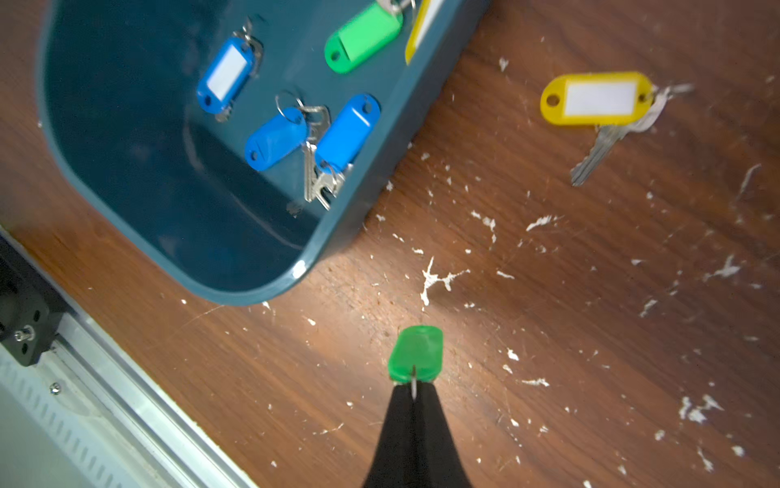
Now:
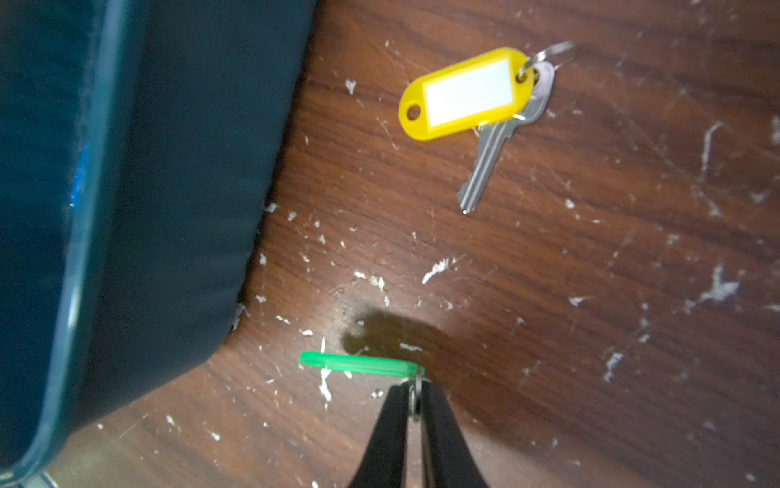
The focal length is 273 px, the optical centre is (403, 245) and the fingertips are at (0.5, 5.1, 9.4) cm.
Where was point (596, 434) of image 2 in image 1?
[625, 350]
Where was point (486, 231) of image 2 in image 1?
[585, 202]
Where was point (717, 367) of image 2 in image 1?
[712, 317]
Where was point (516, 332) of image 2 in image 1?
[588, 276]
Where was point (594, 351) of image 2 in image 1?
[638, 296]
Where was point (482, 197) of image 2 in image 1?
[589, 177]
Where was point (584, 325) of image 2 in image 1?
[637, 278]
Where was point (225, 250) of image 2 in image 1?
[386, 172]
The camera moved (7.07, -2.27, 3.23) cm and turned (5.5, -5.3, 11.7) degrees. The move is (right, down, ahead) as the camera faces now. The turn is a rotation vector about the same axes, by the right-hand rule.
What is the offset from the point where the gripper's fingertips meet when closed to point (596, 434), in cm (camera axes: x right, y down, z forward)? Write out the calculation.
Match in image 1: (625, 350)
Lens distortion: small
Corrected for the turn = (625, 350) rotated by (-5.5, 5.3, -11.7) degrees = (702, 335)
Shift in x = 702 − 596 = 106 px
Pixels from centre = 702 − 403 = 299 px
Depth = (focal length × move right − pixels from centre × move ahead) ÷ shift = (273 × 7.07 − 299 × 3.23) ÷ 106 = (1930.11 − 965.77) ÷ 106 = 964.34 ÷ 106 = 9.1 cm
Right of the camera ≈ 6.4 cm
Down from the camera ≈ 5.9 cm
Offset = (right, down, depth) − fingertips = (6.4, 5.9, 9.1) − (0.5, 5.1, 9.4) = (5.9, 0.8, -0.3) cm
Is that point where the fingertips would close? no
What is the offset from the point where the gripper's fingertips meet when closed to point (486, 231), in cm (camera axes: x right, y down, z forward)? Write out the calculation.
Match in image 1: (585, 202)
Lens distortion: small
Corrected for the turn = (585, 202) rotated by (-5.5, 5.3, -11.7) degrees = (609, 186)
Shift in x = 609 − 486 = 123 px
Pixels from centre = 609 − 403 = 206 px
Depth = (focal length × move right − pixels from centre × move ahead) ÷ shift = (273 × 7.07 − 206 × 3.23) ÷ 123 = (1930.11 − 665.38) ÷ 123 = 1264.73 ÷ 123 = 10.3 cm
Right of the camera = (x − centre x) × depth ÷ focal length = (486 − 403) × 10.3 ÷ 273 = 3.1 cm
Down from the camera = (y − centre y) × depth ÷ focal length = (231 − 245) × 10.3 ÷ 273 = -0.5 cm
Offset = (right, down, depth) − fingertips = (3.1, -0.5, 10.3) − (0.5, 5.1, 9.4) = (2.6, -5.6, 0.9) cm
Is that point where the fingertips would close? no
